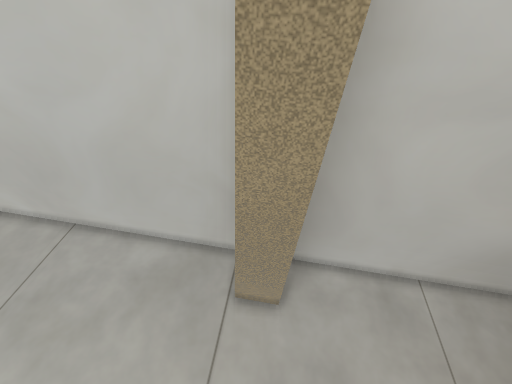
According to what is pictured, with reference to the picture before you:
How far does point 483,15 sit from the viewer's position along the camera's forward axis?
34.3 centimetres

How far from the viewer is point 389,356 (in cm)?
63.7

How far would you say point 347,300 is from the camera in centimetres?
73.7

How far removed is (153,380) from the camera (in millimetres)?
572

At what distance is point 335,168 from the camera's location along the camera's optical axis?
554mm

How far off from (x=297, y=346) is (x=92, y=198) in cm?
74.1

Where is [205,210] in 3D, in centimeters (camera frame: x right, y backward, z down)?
(-14.9, -72.3, 5.5)

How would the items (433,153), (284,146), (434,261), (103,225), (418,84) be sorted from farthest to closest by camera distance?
(103,225), (434,261), (433,153), (418,84), (284,146)

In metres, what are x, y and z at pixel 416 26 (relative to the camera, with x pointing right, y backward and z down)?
(0.238, -0.362, -0.246)

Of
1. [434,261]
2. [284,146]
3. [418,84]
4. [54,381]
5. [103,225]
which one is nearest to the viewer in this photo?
[284,146]

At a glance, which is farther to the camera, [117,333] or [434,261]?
[434,261]

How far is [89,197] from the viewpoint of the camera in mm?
764

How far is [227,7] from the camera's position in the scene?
1.250ft

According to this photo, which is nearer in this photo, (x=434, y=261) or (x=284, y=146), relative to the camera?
(x=284, y=146)

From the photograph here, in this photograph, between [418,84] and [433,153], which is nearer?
[418,84]

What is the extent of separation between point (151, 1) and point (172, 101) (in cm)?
16.3

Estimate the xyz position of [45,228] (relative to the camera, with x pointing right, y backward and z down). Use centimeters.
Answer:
(-73.9, -85.8, 12.8)

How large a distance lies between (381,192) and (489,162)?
202mm

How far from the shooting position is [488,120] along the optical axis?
436 millimetres

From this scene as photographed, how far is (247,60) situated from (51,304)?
828 millimetres

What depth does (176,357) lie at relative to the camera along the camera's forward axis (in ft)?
1.993

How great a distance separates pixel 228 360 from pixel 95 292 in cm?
43.0

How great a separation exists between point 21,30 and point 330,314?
0.953m
